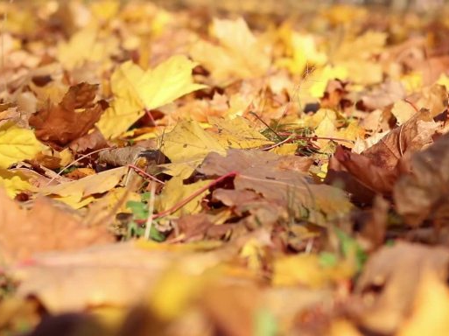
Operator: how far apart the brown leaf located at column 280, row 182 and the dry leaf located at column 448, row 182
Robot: 154 mm
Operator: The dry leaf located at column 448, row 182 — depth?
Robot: 644 mm
